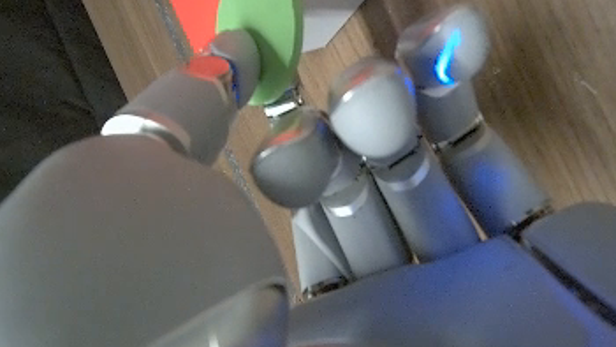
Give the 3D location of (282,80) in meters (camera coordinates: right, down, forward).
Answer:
(-0.008, -0.028, 0.129)

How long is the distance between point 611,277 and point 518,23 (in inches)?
4.69

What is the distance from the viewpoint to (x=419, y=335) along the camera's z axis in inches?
2.69

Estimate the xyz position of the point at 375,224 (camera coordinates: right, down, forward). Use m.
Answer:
(0.018, 0.012, 0.103)

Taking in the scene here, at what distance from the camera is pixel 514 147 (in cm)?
17.0

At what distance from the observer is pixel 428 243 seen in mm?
97

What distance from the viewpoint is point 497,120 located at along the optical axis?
17.2 cm

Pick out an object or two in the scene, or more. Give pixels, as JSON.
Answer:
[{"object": "green coin", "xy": [257, 25]}]

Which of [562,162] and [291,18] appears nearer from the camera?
[291,18]

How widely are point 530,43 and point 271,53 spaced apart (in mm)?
104

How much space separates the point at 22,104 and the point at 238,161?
0.41m

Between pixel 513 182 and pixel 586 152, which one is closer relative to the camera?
pixel 513 182

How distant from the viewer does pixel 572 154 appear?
0.15 metres

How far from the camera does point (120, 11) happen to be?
529 mm

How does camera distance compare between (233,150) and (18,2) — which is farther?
(18,2)

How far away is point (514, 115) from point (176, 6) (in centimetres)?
18.1

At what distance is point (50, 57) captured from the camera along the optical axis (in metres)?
0.64

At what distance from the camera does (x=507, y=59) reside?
0.16m
